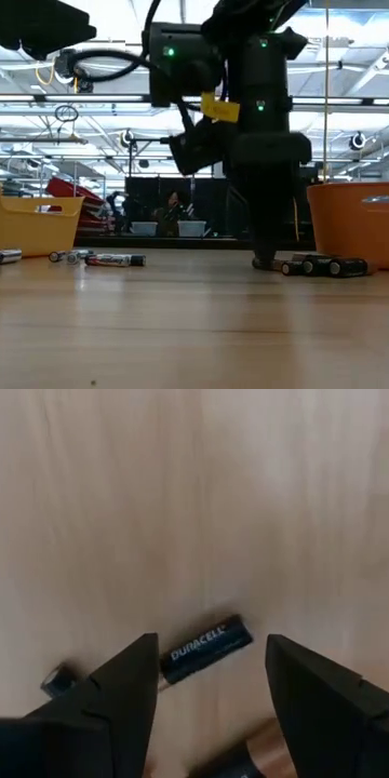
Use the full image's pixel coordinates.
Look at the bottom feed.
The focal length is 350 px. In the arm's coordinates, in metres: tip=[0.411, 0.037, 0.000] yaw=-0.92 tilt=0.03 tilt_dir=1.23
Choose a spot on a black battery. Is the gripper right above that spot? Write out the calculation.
Black battery: at (205, 648)
Going straight down, the gripper lands at: (216, 643)
Error right in the image ~ -0.003 m
Error up in the image ~ -0.002 m
Image right, in the arm's axes = (cos(yaw), sin(yaw)) = (cos(-0.92), sin(-0.92)) = (0.606, -0.796)
Image up, in the arm's axes = (-sin(yaw), cos(yaw)) = (0.796, 0.606)
Move = error right * image right + error up * image up = -0.003 * (0.606, -0.796) + (-0.002) * (0.796, 0.606) = (-0.003, 0.001) m
Goal = tip + move = (0.411, 0.037) + (-0.003, 0.001) = (0.408, 0.038) m
Distance to move = sqrt((-0.003)**2 + 0.001**2) = 0.003 m
Lined up (within 0.02 m)? 0.003 < 0.02, so yes
